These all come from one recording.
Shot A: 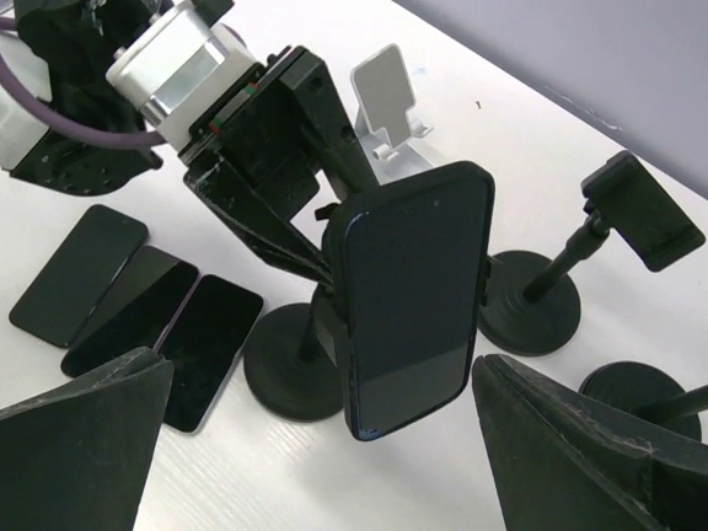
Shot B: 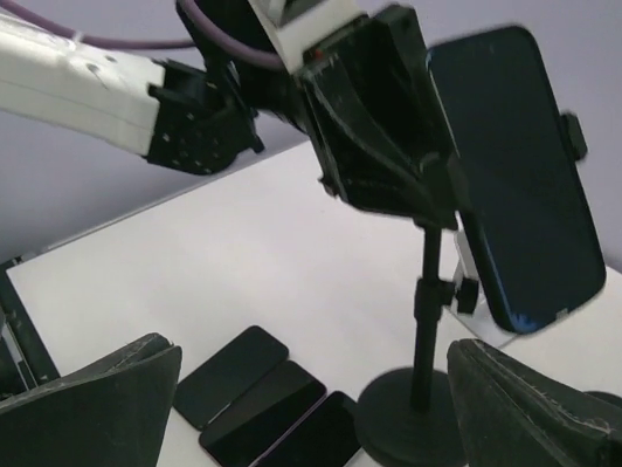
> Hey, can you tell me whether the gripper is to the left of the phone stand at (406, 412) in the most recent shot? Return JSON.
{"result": true}
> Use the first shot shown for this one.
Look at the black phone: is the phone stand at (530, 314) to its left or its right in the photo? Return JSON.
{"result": "right"}
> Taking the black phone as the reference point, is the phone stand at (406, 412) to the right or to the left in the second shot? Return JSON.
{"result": "left"}
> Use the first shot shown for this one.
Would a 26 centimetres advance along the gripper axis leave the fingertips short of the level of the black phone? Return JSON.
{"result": false}
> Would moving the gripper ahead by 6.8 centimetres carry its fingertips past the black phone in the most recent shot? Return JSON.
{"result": false}
